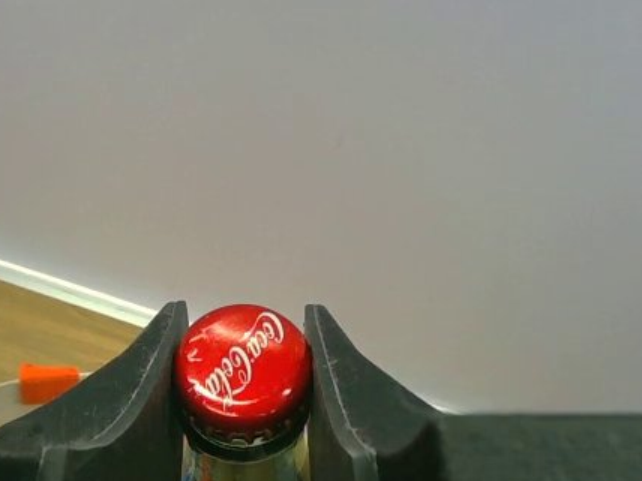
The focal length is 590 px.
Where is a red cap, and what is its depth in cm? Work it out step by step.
Position in the image: (243, 363)
Edge pixels: (174, 373), (311, 373)
Size in pixels = 311 - 174 = 137 px
Actual size ≈ 2.4 cm
Depth = focal length · actual size / size in pixels = 590 · 2.4 / 137 = 10.3 cm
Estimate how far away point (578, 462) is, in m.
0.03
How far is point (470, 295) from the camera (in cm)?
64.8
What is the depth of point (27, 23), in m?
0.55
